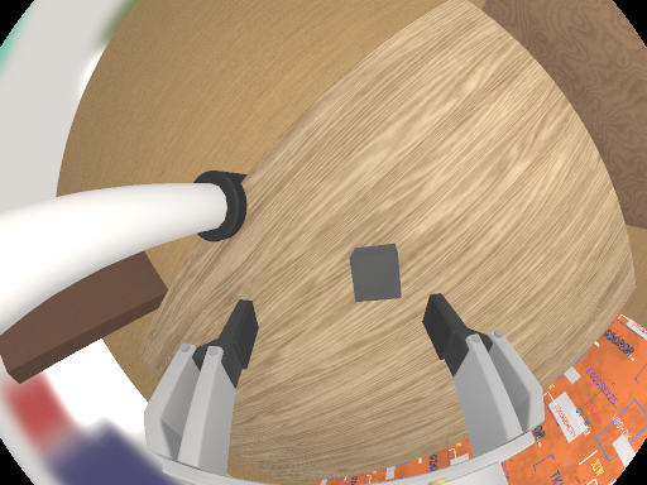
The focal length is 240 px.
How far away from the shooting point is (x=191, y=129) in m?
1.30

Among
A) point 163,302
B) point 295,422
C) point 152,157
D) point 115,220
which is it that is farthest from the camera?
point 152,157

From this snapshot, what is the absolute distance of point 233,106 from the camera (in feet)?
3.94

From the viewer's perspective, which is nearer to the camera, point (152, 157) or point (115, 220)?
point (115, 220)

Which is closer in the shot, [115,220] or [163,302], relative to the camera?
[115,220]

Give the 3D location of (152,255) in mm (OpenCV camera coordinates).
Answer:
(-1441, 112, 1613)

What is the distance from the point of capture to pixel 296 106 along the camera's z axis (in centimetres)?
111.6

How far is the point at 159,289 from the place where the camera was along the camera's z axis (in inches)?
60.89

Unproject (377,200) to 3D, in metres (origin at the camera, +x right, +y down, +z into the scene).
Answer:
(0.055, -0.044, 0.235)

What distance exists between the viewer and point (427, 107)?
0.663ft

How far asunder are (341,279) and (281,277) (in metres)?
0.07

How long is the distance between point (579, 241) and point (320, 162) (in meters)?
0.35

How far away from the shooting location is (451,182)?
21.1 centimetres

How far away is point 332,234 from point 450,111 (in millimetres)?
188

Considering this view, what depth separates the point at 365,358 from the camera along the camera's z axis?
10.70 inches

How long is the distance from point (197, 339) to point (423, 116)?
46.4cm

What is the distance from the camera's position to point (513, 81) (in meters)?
0.16

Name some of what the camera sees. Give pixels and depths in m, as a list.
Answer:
- cube (375, 273): 0.205 m
